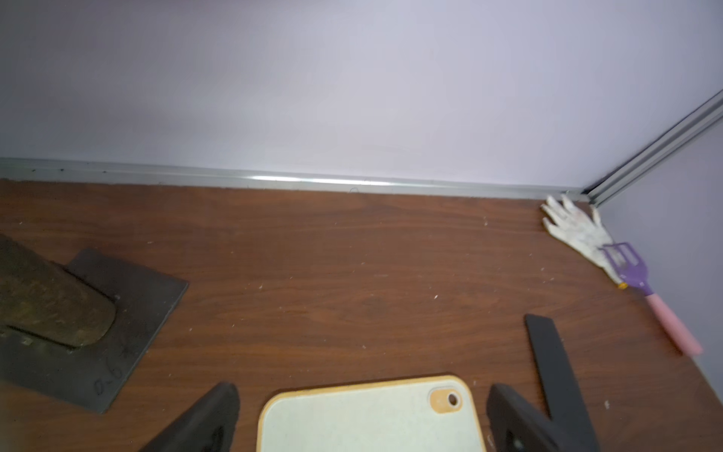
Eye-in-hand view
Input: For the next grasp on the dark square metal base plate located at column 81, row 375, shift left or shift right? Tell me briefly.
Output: The answer is left.
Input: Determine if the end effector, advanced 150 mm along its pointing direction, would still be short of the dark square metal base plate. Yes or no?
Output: No.
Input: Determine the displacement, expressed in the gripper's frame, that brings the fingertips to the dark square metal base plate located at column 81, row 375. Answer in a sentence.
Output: Go 294 mm to the left, 151 mm down and 113 mm forward.
